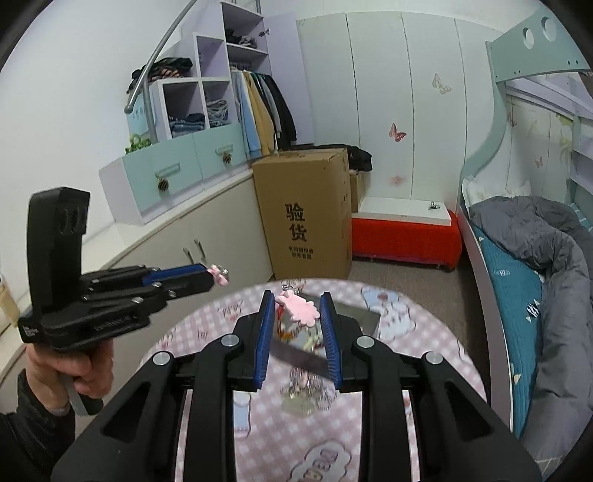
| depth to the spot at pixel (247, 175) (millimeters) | 1169 |
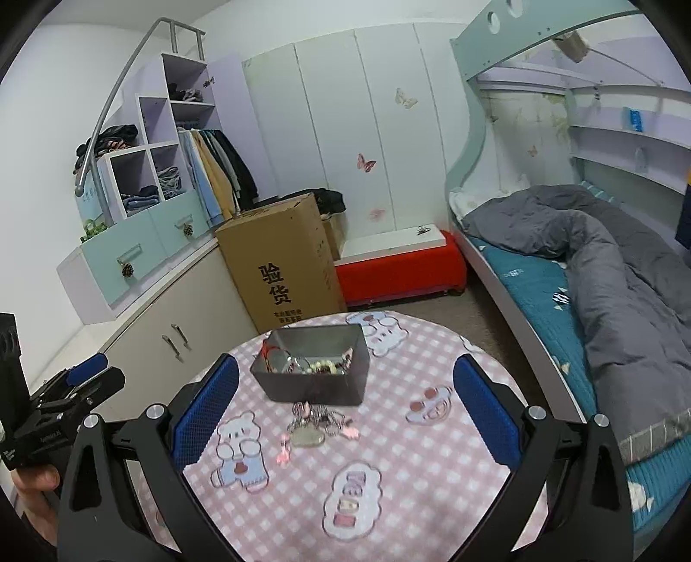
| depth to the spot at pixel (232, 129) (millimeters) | 1436 |
